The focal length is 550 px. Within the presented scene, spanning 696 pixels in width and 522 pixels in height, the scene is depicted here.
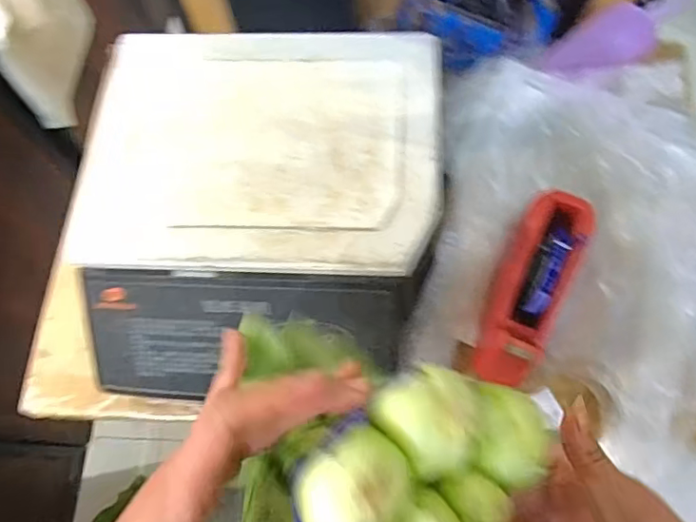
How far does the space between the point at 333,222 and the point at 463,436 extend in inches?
12.66

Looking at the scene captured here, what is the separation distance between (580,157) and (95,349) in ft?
2.027

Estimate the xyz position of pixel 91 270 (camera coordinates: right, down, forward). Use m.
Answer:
(-0.252, 0.008, 0.545)

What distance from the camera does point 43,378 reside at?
26.33 inches

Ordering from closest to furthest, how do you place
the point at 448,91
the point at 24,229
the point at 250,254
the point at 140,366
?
the point at 250,254
the point at 140,366
the point at 448,91
the point at 24,229

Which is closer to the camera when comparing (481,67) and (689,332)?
(689,332)

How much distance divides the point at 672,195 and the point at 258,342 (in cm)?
57.2

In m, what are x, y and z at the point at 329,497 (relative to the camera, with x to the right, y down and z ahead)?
(-0.007, 0.084, 0.205)

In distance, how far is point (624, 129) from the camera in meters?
0.708

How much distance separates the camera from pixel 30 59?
3.204 ft

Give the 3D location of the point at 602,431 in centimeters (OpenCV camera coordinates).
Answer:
(27.0, 17.9, 60.1)

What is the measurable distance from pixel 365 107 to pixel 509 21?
271mm

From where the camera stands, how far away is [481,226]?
66.8 cm

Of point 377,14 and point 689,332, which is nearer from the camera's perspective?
point 689,332

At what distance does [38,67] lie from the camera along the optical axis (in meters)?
0.997

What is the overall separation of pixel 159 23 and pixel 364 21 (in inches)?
41.25

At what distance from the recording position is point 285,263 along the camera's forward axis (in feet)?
1.707

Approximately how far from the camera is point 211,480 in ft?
0.747

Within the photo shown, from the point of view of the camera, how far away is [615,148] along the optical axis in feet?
2.300

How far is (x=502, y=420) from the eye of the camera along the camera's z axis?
0.797 ft

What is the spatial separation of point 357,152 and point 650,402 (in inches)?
15.89

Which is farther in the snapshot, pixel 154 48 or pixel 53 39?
pixel 53 39

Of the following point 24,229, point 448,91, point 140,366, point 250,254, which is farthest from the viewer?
point 24,229
